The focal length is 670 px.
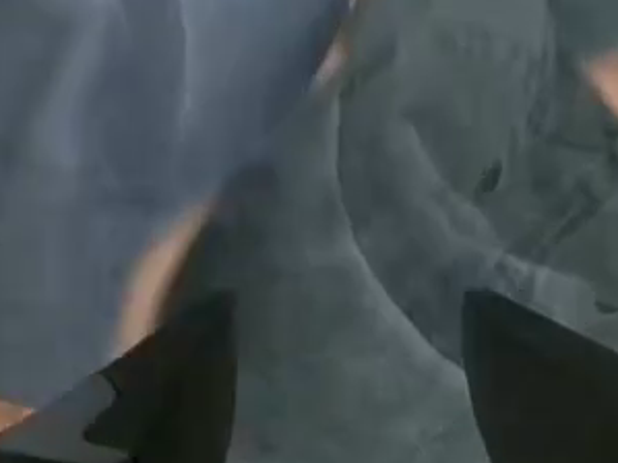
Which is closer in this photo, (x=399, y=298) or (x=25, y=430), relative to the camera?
(x=25, y=430)

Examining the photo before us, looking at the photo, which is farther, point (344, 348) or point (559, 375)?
point (344, 348)

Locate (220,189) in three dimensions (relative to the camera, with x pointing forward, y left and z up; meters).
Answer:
(0.209, 0.028, 0.013)

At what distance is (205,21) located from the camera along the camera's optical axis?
18.7 cm

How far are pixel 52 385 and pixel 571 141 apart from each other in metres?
0.190

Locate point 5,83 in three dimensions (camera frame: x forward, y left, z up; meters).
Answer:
(0.190, 0.088, 0.043)

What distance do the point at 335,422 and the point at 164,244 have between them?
0.246ft

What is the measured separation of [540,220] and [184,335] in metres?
0.172

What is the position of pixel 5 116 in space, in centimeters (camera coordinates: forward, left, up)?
(19.1, 8.9, 3.3)

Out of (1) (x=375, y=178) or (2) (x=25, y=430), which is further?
(1) (x=375, y=178)

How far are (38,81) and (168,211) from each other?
0.175 ft

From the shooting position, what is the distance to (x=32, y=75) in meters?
0.188

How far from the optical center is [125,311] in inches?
8.00

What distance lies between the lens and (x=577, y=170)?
0.236 m

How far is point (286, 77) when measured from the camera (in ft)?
0.676

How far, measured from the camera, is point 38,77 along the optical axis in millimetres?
188

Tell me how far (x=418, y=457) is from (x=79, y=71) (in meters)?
0.151

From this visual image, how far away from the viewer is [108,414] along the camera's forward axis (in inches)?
2.60

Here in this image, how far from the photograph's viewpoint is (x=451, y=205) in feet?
0.720

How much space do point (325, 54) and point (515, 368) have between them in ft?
0.492

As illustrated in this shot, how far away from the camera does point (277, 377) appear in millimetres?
203
